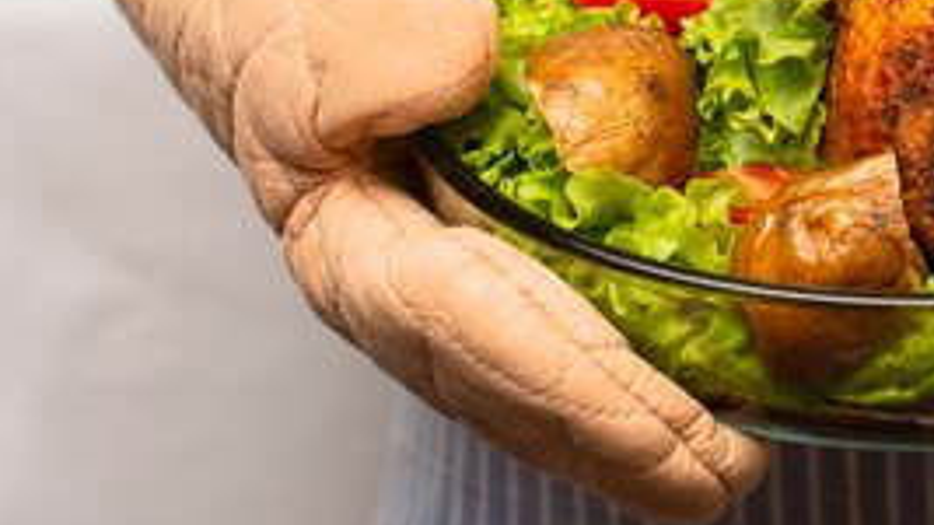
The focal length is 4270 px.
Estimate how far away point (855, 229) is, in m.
0.990
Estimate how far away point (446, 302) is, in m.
0.996
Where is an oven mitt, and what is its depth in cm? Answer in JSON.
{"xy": [330, 124], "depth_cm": 103.3}
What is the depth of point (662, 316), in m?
0.989
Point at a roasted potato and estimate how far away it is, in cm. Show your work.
Location: (830, 260)
Edges: (792, 379), (865, 159)
Size in the image = sqrt((865 - 792)^2 + (379 - 159)^2) = 232 px
Physical size: about 5.4 cm
Distance = focal length * physical size / size in the image = 4270 * 5.4 / 232 = 99.4 cm
